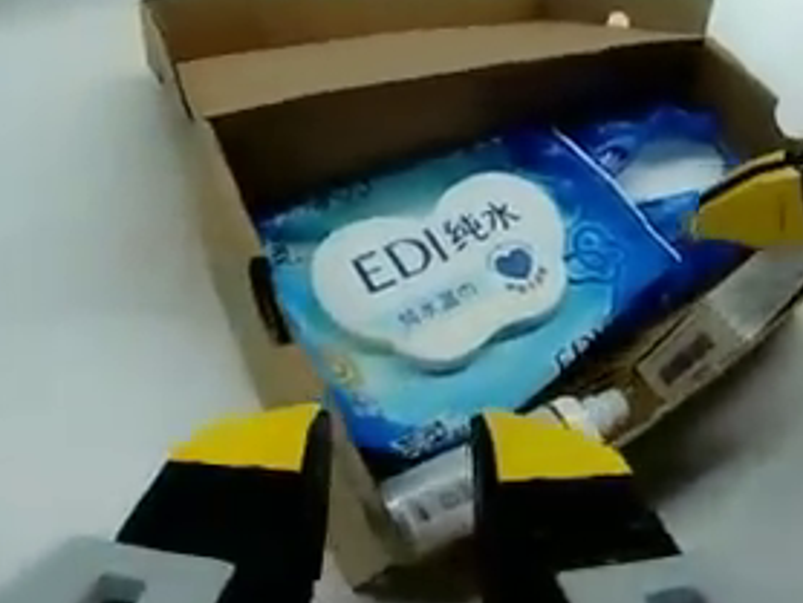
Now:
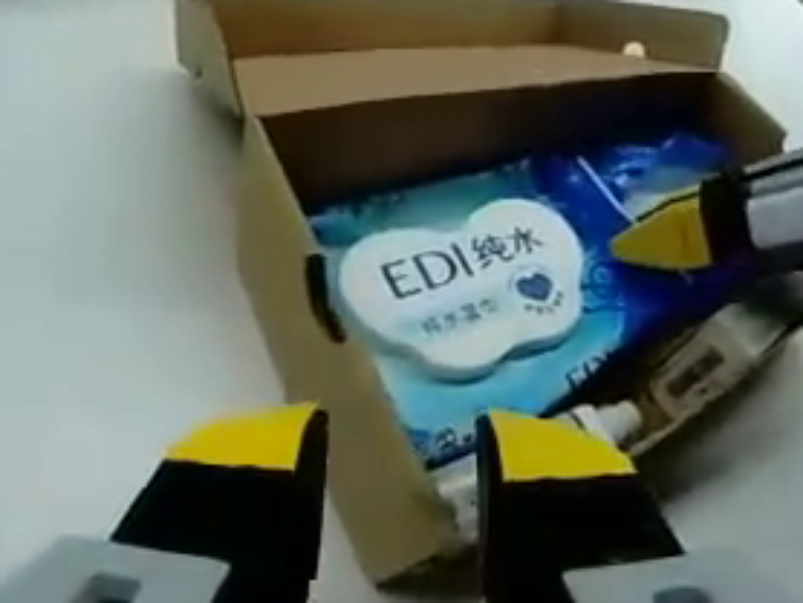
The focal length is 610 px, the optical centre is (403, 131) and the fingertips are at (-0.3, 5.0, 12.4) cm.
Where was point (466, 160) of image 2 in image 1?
[439, 142]
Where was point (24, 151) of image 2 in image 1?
[0, 165]
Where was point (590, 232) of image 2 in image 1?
[572, 200]
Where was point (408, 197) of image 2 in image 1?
[375, 186]
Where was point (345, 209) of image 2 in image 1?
[310, 204]
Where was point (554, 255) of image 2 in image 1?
[533, 228]
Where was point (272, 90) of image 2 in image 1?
[223, 90]
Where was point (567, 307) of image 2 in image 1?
[551, 282]
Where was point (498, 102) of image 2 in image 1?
[464, 82]
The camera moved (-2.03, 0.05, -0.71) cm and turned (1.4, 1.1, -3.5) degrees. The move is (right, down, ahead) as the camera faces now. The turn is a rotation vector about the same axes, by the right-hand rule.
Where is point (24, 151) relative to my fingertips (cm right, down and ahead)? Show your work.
Match in image 1: (0, 165)
Lens distortion: too large to triangulate
Depth ≈ 27.5 cm
Right of the camera ≈ -19.8 cm
Down from the camera ≈ 1.0 cm
From the fingertips = (right, down, depth) - fingertips = (-19.8, 1.0, 27.5) - (-0.3, 5.0, 12.4) = (-19.5, -4.0, 15.1) cm
Between the fingers? no
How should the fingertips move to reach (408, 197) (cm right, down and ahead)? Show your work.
Match in image 1: (375, 186)
Lens distortion: small
With the camera's turn undone = (375, 186) rotated by (-1.4, -1.1, 3.5) degrees = (359, 199)
Parallax in x = 359 - 408 = -49 px
Pixels from centre = 359 - 403 = -44 px
Depth = (focal length · move right - pixels from centre · move ahead) / parallax = (610 · (-2.03) - (-44) · (-0.71)) / (-49) = (-1238.3 - 31.24) / (-49) = -1269.54 / (-49) = 25.9 cm
Right of the camera = (x - centre x) · depth / focal length = (408 - 403) · 25.9 / 610 = 0.2 cm
Down from the camera = (y - centre y) · depth / focal length = (197 - 131) · 25.9 / 610 = 2.8 cm
From the fingertips = (right, down, depth) - fingertips = (0.2, 2.8, 25.9) - (-0.3, 5.0, 12.4) = (0.5, -2.2, 13.5) cm
Between the fingers? no
